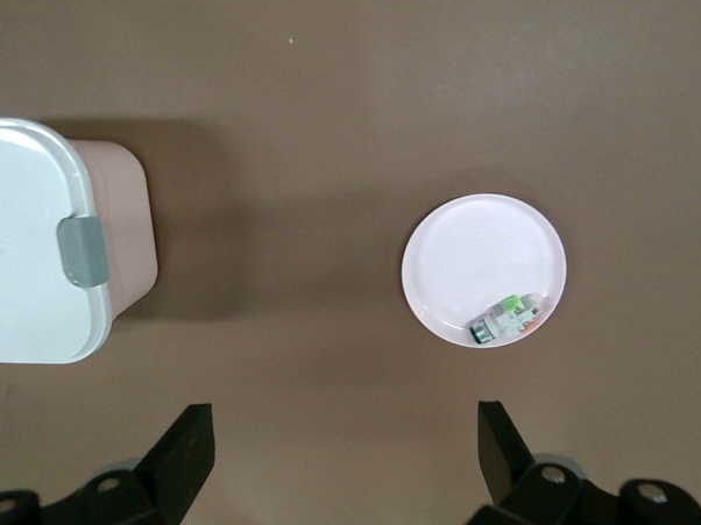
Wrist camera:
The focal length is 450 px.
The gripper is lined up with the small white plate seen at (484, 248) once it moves 141 millimeters to the right and 17 millimeters up.
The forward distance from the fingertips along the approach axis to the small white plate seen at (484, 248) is 361 millimeters.
